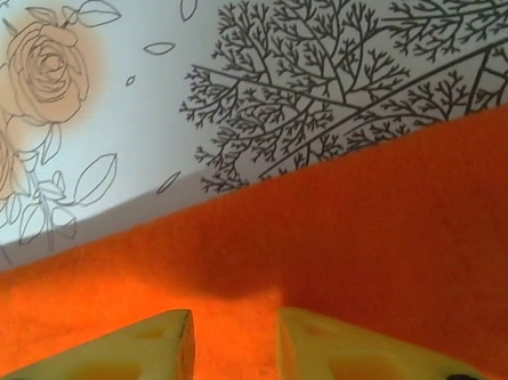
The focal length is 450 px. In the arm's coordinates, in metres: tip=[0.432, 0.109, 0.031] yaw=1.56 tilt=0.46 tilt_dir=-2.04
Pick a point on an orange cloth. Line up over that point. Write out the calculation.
Orange cloth: pixel (443, 239)
Spot straight below the gripper: (244, 314)
Offset right in the picture ≈ 0.037 m
Offset up in the picture ≈ 0.023 m
Picture right, in the arm's axes = (cos(yaw), sin(yaw)) = (cos(1.56), sin(1.56)) = (0.011, 1.000)
Picture up, in the arm's axes = (-sin(yaw), cos(yaw)) = (-1.000, 0.011)
Move = offset right * picture right + offset up * picture up = 0.037 * (0.011, 1.000) + 0.023 * (-1.000, 0.011) = (-0.023, 0.037) m
Target = tip + move = (0.432, 0.109) + (-0.023, 0.037) = (0.409, 0.146) m
Length of the move = sqrt((-0.023)^2 + 0.037^2) = 0.044 m
Lined up before moving (within 0.02 m)? 0.044 >= 0.02, so no
